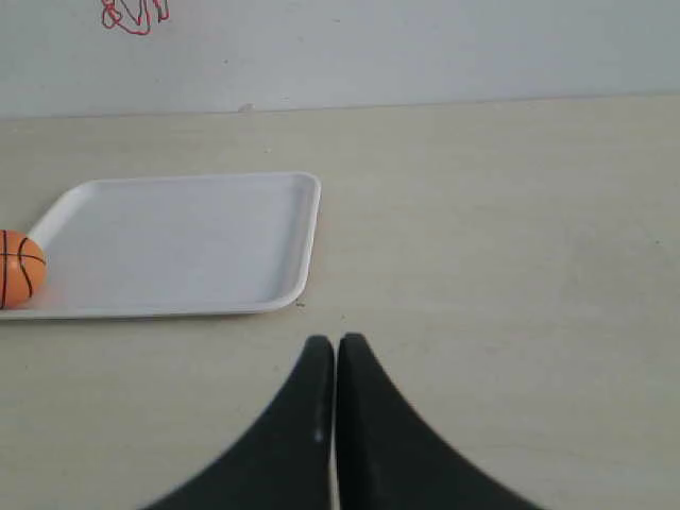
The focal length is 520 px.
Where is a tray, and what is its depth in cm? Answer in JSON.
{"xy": [214, 243], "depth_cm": 45.5}
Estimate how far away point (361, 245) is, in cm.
43.2
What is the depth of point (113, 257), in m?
0.453
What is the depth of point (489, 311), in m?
0.360
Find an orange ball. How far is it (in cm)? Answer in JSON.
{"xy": [22, 257], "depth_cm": 39.3}
